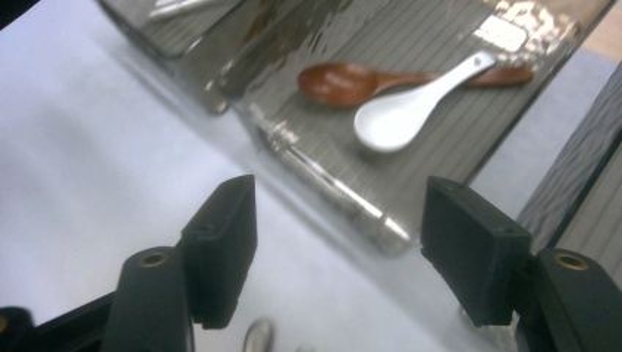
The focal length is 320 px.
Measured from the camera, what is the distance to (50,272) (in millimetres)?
246

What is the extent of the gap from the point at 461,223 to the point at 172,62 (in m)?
0.203

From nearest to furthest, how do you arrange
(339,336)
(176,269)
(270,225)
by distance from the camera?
(176,269)
(339,336)
(270,225)

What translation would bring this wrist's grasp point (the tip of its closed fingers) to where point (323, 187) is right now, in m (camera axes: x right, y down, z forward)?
(0.001, 0.001, 0.124)

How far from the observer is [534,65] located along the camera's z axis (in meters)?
0.258

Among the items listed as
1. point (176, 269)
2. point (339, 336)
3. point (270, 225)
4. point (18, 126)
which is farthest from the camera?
point (18, 126)

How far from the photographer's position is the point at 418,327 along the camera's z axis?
0.204 metres

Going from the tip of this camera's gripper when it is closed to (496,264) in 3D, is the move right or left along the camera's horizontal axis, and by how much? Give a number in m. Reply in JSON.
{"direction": "right", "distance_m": 0.032}

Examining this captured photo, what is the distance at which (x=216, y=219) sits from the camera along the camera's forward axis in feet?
0.245

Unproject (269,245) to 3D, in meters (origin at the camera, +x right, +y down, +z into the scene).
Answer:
(-0.030, 0.051, 0.234)

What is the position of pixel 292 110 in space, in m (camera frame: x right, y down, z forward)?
(-0.015, -0.055, 0.269)

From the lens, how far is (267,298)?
0.221 m

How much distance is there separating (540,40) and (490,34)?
0.039 metres

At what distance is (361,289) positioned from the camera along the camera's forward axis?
0.216 meters

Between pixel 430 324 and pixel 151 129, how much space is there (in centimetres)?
26.9

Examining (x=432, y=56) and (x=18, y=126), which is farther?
(x=18, y=126)

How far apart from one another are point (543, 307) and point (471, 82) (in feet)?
0.776

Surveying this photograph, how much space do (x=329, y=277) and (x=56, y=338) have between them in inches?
6.95

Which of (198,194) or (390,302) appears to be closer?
(390,302)

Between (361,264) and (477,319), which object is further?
(361,264)

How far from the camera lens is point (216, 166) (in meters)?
0.262

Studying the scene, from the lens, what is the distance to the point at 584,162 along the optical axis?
17.2cm

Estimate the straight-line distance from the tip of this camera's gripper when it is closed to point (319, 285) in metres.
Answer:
0.128

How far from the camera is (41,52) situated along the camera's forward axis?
0.330 m

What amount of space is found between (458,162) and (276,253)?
15.0cm

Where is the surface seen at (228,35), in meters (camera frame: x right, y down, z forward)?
(-0.058, -0.099, 0.223)

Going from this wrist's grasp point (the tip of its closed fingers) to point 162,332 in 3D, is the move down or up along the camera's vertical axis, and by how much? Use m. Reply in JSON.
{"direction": "down", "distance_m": 0.017}
